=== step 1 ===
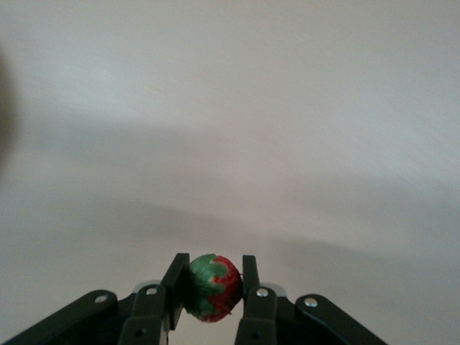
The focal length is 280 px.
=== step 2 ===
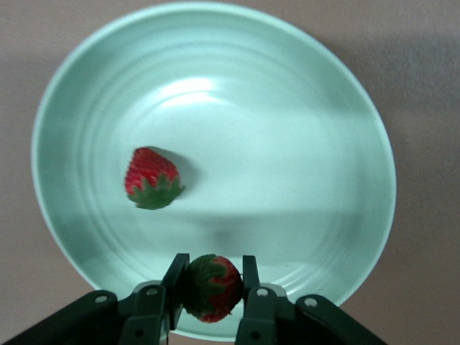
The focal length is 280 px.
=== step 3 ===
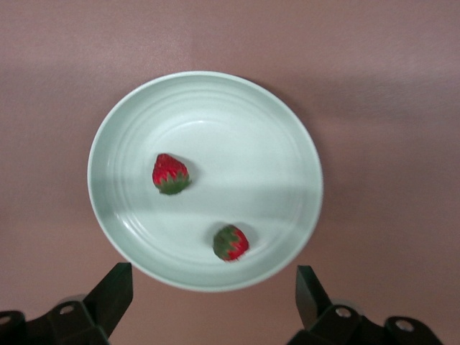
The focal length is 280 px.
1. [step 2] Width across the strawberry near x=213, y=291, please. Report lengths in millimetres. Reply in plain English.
Around 29 millimeters across.
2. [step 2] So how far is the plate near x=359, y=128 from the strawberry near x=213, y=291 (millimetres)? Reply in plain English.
102 millimeters or so.
